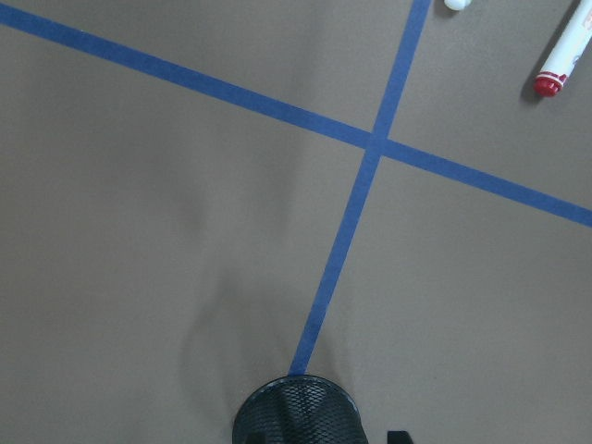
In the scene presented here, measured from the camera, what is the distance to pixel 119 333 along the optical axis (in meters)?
0.253

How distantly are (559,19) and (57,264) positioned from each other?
32.4cm

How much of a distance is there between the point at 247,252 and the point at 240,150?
0.060 metres

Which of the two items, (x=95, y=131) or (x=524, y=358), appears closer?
(x=95, y=131)

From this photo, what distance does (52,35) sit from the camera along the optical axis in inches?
8.88

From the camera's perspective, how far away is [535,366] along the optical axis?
28.4cm

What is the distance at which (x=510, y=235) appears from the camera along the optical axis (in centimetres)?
26.9

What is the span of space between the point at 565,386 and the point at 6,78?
1.278ft

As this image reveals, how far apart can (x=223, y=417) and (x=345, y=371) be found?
81 millimetres

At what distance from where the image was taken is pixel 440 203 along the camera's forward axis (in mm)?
261

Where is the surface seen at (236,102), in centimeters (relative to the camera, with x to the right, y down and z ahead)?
(-3.3, -6.8, 24.0)

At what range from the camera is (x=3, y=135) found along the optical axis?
0.230 m

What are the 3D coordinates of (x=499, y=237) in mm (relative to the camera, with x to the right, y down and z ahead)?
(127, 8, 268)

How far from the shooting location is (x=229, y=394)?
0.266 meters

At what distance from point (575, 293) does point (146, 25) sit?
0.308 metres

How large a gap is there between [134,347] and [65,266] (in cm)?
6.1

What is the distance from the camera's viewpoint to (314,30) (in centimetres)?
23.9

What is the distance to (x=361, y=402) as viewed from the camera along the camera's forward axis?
0.276 metres

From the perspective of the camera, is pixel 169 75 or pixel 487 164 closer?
pixel 169 75

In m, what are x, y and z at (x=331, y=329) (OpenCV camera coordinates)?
(0.022, 0.066, 0.266)

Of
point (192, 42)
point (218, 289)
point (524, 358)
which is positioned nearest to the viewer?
point (192, 42)

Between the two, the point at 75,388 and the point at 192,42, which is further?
the point at 75,388

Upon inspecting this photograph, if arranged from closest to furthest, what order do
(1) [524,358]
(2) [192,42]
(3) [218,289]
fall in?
(2) [192,42], (3) [218,289], (1) [524,358]
